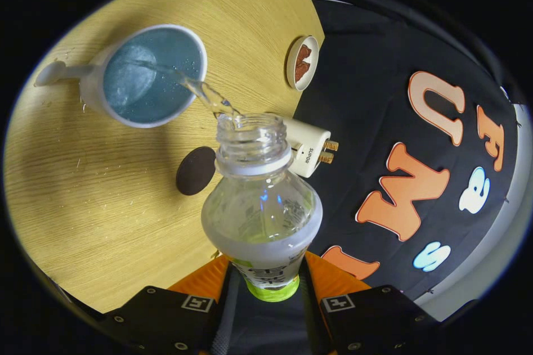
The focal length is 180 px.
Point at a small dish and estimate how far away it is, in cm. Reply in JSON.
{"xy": [307, 41], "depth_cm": 35.9}
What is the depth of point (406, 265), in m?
0.578
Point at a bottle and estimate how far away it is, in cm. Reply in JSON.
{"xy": [261, 212], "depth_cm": 7.6}
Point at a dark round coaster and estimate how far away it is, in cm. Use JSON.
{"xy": [196, 169], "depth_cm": 34.8}
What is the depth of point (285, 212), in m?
0.078
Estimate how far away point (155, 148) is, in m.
0.239
